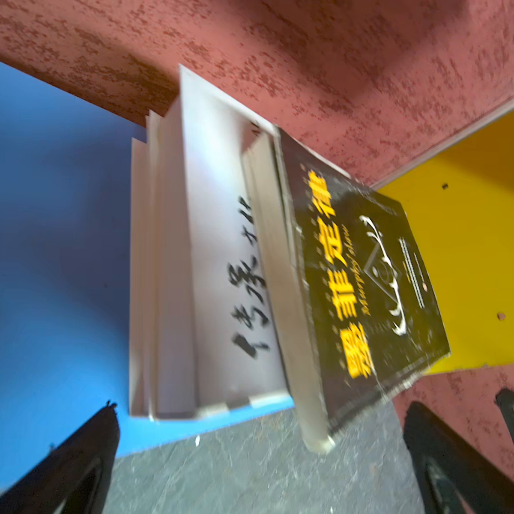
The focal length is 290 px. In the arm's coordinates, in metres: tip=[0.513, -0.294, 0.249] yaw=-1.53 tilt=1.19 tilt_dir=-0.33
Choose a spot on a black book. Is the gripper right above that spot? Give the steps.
Black book: at (365, 285)
Going straight down, the gripper lands at: (151, 432)
Offset right in the picture ≈ 0.088 m
Offset up in the picture ≈ 0.076 m
Picture right, in the arm's axes = (cos(yaw), sin(yaw)) = (cos(-1.53), sin(-1.53)) = (0.041, -0.999)
Picture up, in the arm's axes = (-sin(yaw), cos(yaw)) = (0.999, 0.041)
Move = offset right × picture right + offset up × picture up = 0.088 × (0.041, -0.999) + 0.076 × (0.999, 0.041) = (0.080, -0.085) m
Goal = tip + move = (0.513, -0.294) + (0.080, -0.085) = (0.593, -0.379) m
Distance to move = √(0.080² + (-0.085)²) = 0.117 m
Lined up (within 0.02 m)? 0.117 ≥ 0.02, so no
